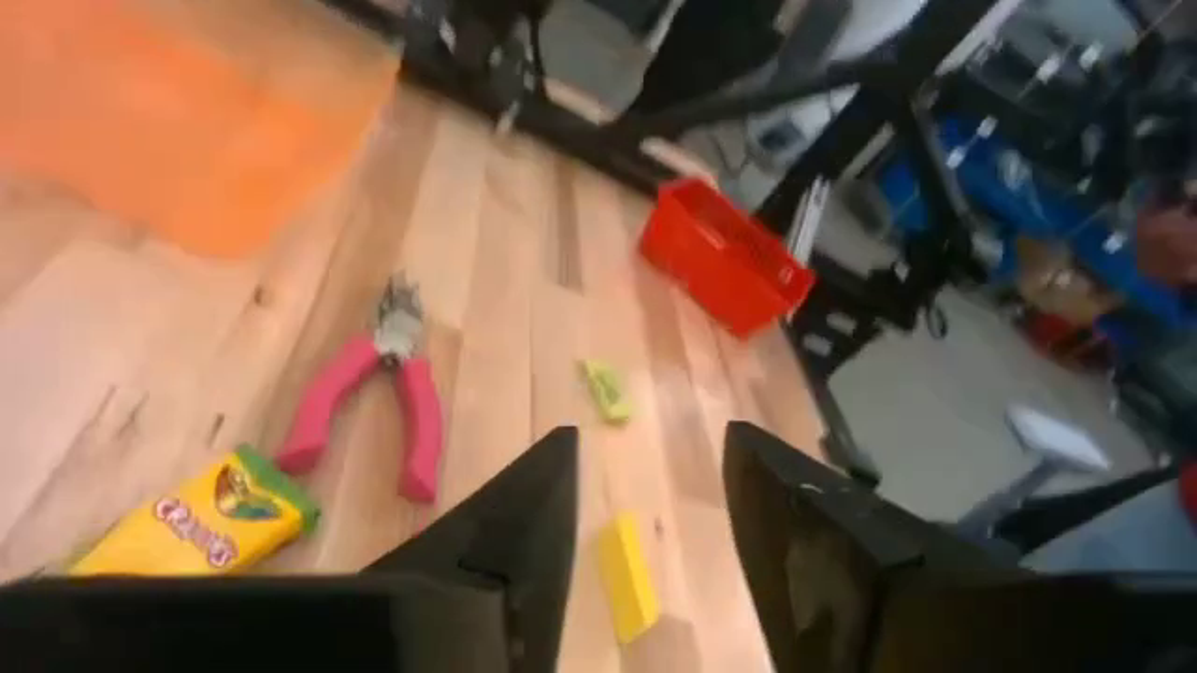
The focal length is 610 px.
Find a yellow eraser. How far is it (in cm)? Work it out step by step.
Location: (633, 601)
Opposite edges: (613, 520), (641, 634)
Span in the image = sqrt((641 - 613)^2 + (634 - 520)^2) = 117 px
Physical span ≈ 5.2 cm
Depth = focal length * physical span / span in the image = 610 * 5.2 / 117 = 27.1 cm
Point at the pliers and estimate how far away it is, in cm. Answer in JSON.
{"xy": [376, 348], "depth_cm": 29.4}
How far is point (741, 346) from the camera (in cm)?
51.8
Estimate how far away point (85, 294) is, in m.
0.243
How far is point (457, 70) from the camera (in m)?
0.529
